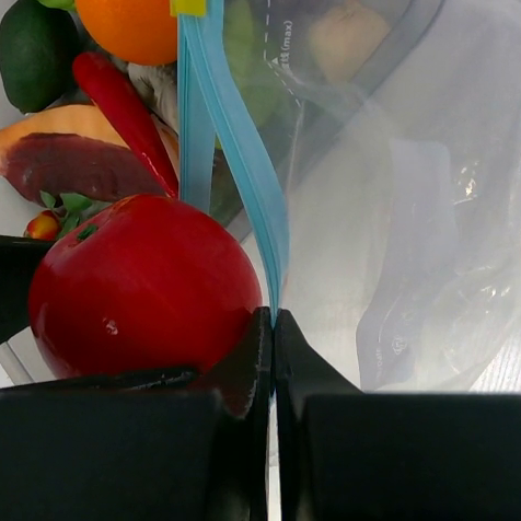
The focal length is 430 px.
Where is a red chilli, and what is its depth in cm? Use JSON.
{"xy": [126, 105], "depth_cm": 29.6}
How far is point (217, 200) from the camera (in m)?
0.287
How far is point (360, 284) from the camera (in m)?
0.298
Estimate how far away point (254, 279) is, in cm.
15.5
